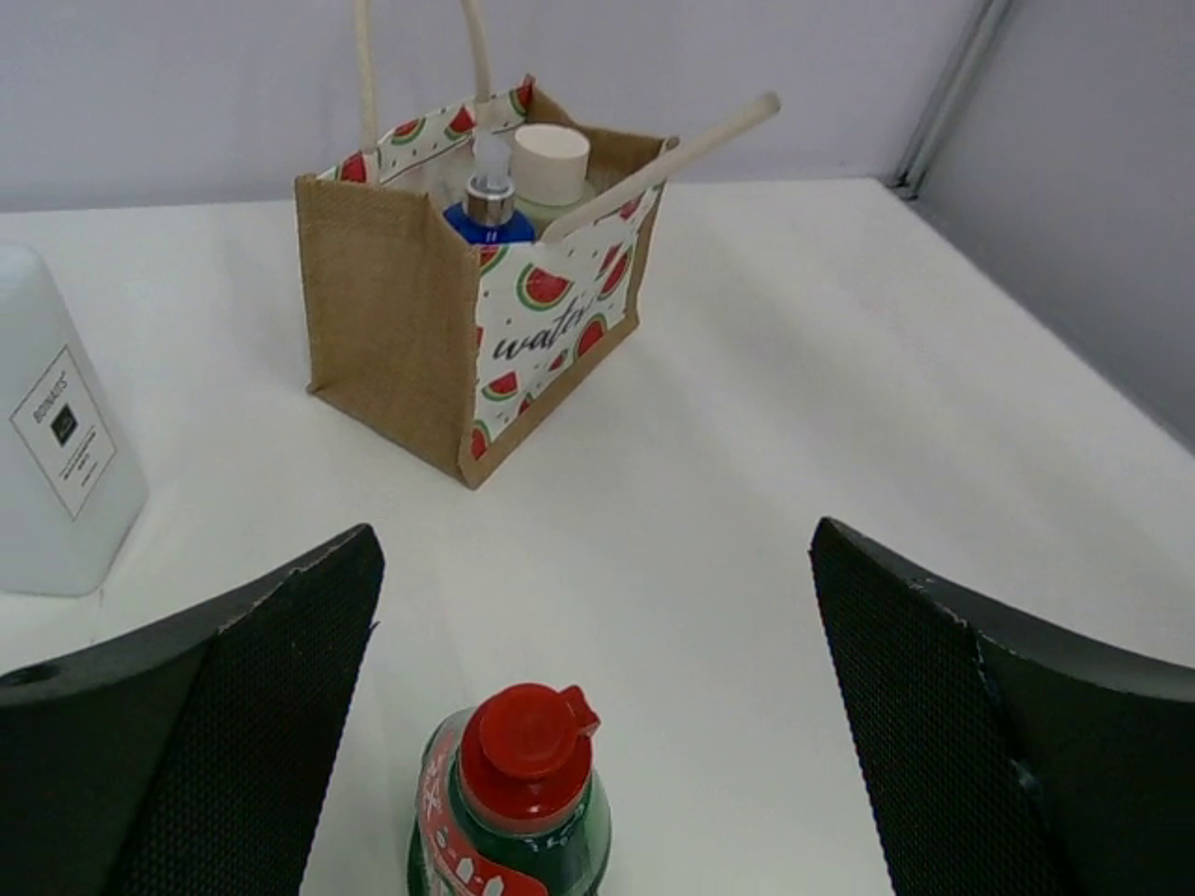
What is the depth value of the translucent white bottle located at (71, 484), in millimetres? approx. 332 millimetres
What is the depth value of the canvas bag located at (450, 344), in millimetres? approx. 403 millimetres
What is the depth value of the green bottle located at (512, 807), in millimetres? approx. 159 millimetres
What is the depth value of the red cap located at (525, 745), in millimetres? approx. 156 millimetres
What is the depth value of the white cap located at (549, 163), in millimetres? approx. 439 millimetres
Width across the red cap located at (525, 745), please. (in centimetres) approx. 2.9 centimetres
